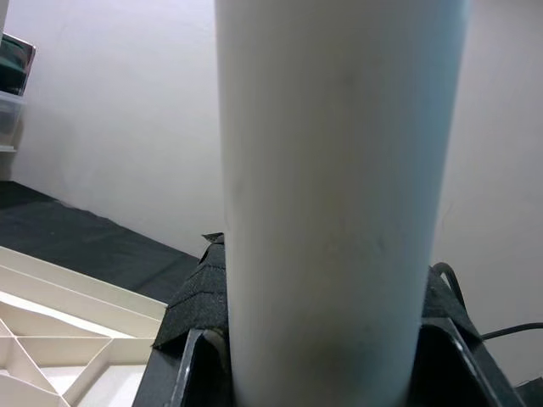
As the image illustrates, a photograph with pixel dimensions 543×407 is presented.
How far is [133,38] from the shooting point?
0.899m

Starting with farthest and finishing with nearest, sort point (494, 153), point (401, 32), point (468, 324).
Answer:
1. point (494, 153)
2. point (468, 324)
3. point (401, 32)

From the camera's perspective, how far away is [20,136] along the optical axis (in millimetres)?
947

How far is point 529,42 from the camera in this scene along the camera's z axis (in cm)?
80.6

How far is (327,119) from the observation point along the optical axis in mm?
51

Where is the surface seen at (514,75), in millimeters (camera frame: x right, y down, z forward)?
(577, -307, 810)

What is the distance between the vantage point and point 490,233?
834mm

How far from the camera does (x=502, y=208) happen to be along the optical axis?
2.714ft

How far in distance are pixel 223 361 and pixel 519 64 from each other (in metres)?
1.021

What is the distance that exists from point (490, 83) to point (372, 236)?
95.9cm

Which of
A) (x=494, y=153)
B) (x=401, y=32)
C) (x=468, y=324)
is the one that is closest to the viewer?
(x=401, y=32)

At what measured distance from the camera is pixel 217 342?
0.061 metres

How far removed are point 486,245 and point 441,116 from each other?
93.6 centimetres

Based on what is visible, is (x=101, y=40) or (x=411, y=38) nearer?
(x=411, y=38)

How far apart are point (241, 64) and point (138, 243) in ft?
2.774

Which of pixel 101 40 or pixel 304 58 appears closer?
pixel 304 58

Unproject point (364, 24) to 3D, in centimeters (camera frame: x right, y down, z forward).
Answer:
(1.3, -2.5, 4.7)

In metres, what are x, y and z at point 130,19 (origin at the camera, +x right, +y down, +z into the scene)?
(-0.371, -0.483, 0.893)

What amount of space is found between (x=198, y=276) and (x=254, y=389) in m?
0.026

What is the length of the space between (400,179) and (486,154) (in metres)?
0.922

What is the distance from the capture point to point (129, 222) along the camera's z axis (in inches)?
37.82

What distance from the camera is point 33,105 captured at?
0.939 metres
